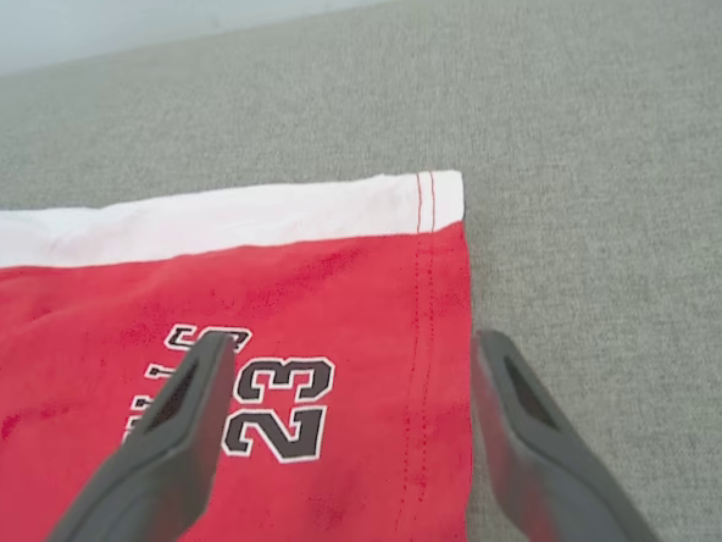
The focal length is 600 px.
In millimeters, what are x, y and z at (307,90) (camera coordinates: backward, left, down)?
(-294, 26, -88)

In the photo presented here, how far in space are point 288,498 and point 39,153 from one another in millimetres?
242

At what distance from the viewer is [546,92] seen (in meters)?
0.25

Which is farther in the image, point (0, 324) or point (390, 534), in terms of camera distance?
point (0, 324)

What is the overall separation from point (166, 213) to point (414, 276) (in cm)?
10.2

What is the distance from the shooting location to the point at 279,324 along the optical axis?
0.20 meters

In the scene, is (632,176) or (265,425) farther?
(632,176)

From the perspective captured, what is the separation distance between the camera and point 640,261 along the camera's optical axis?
194 mm

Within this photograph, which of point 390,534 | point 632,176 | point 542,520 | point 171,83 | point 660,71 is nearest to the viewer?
point 542,520

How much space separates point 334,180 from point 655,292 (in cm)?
12.7

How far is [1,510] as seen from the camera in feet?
0.54

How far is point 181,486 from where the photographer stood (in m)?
0.08

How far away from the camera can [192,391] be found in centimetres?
9.1

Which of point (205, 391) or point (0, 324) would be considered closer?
point (205, 391)

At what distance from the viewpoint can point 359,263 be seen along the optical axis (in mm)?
207

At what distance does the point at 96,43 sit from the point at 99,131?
277mm

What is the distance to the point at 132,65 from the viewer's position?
1.186 ft

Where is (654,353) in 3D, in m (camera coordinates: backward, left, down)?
(-0.176, -0.088, 0.025)

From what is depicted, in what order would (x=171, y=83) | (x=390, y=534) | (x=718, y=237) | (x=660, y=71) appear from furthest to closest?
(x=171, y=83), (x=660, y=71), (x=718, y=237), (x=390, y=534)

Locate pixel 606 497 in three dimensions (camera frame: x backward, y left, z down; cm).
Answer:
(-7.2, -3.0, 2.8)

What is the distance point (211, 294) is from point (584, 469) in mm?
152

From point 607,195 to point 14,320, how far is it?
21.2 centimetres

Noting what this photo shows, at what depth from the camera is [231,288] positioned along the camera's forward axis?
204 mm
